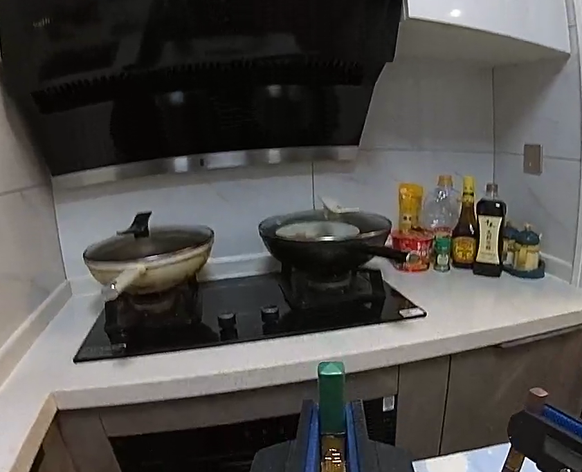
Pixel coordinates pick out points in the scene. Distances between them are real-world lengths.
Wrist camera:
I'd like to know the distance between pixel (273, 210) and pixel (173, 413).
0.702 m
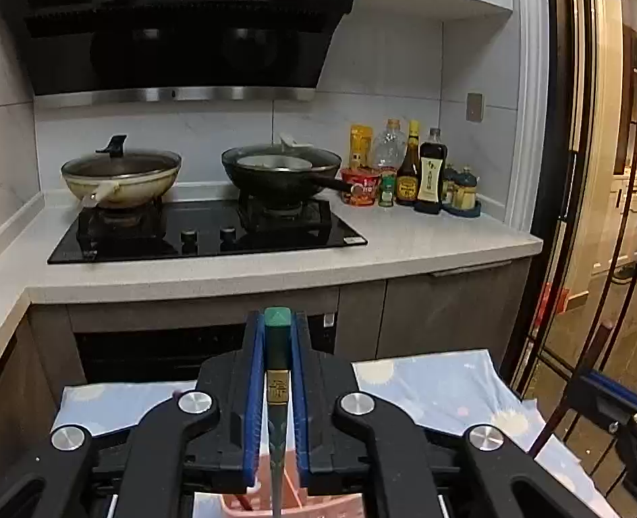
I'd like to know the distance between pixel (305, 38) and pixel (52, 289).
0.932 m
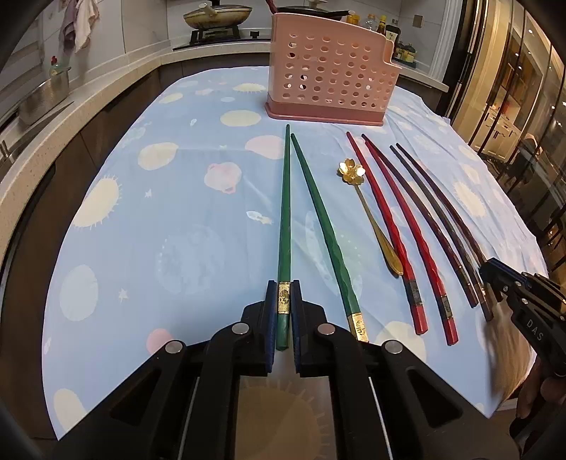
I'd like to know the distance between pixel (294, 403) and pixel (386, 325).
0.074 m
